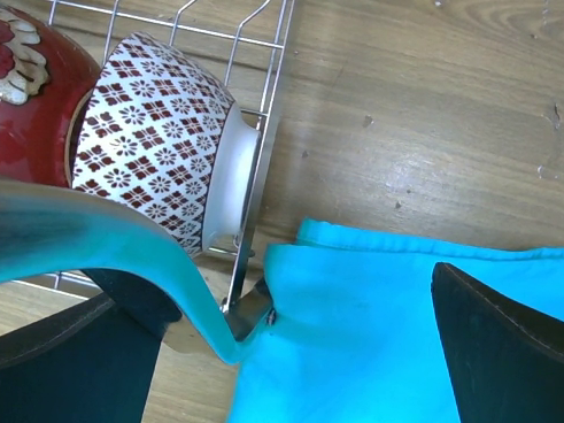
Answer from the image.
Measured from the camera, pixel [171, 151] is 0.180 metres away.
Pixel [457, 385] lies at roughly 0.118 metres from the camera.
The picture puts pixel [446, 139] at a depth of 0.291 metres.
